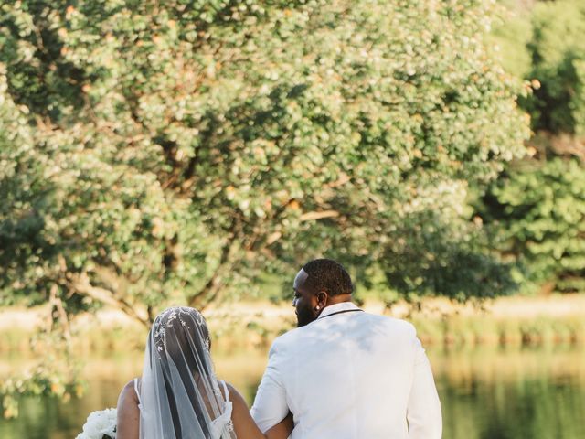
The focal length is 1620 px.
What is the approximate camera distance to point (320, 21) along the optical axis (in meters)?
14.5

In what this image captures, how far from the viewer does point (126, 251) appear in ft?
46.4

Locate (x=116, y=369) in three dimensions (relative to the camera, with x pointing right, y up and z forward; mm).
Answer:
(-4267, -3646, 39275)

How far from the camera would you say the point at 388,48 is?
14.5m

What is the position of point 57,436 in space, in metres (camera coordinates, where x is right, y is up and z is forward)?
(-4.00, -3.69, 27.55)

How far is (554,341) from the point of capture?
4329 cm

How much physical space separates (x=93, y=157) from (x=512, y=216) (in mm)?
41759

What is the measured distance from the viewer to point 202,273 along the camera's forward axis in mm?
14926

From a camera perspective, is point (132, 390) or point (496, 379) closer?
point (132, 390)

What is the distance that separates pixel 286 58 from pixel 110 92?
5.24 feet

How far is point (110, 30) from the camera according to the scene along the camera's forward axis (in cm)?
1422

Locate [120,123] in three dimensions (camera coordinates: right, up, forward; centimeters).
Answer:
(-154, 86, 1446)

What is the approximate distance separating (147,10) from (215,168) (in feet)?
5.61

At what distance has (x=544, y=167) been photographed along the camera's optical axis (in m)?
51.7

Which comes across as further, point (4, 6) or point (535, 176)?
point (535, 176)

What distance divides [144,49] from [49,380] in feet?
10.6

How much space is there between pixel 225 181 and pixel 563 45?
38.7 metres

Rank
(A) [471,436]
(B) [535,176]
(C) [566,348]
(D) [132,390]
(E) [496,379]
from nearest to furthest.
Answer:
(D) [132,390], (A) [471,436], (E) [496,379], (C) [566,348], (B) [535,176]

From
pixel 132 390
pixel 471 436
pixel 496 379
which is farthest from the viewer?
pixel 496 379

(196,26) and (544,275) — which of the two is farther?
(544,275)

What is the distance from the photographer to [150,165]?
14794mm

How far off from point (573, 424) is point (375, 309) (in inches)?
753

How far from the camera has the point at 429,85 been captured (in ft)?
47.6
